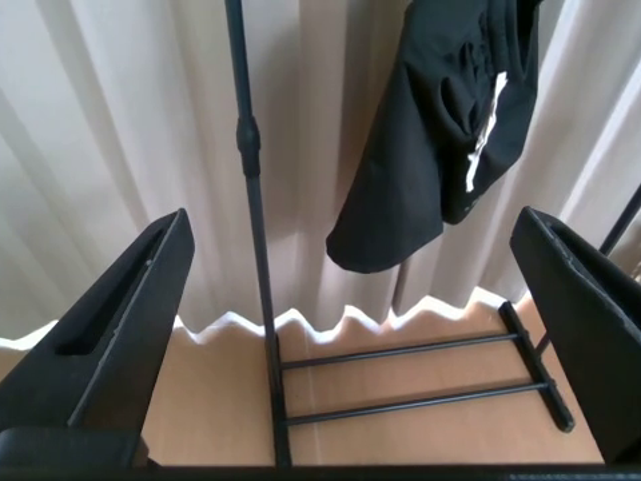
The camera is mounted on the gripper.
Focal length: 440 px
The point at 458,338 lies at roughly 1.323 m from the camera.
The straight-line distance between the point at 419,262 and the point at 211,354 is 0.667 m.
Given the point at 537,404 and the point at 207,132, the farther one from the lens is the point at 537,404.
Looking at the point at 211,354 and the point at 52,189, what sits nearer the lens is the point at 52,189.
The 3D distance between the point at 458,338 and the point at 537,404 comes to 0.268 m.
